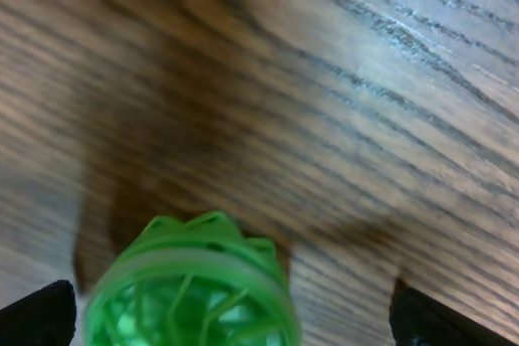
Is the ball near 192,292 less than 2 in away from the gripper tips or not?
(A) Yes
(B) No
(A)
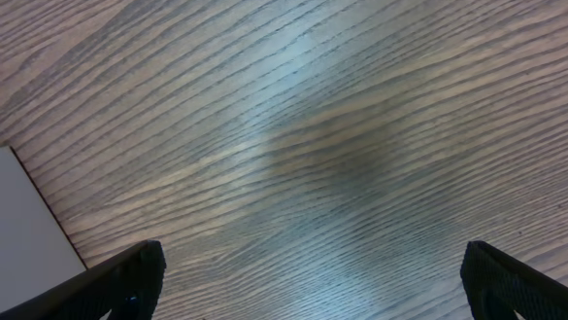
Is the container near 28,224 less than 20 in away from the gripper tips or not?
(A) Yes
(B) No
(A)
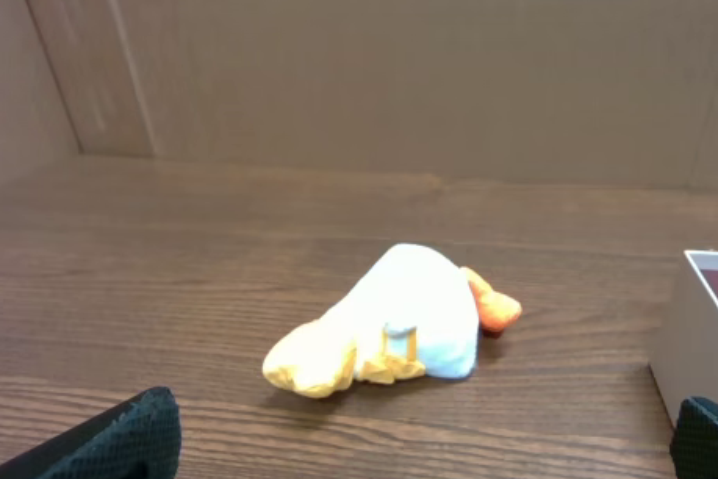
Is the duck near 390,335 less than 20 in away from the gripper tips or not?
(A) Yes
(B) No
(A)
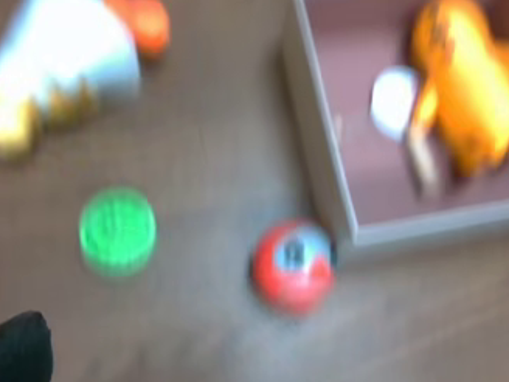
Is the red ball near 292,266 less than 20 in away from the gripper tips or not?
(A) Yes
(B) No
(A)
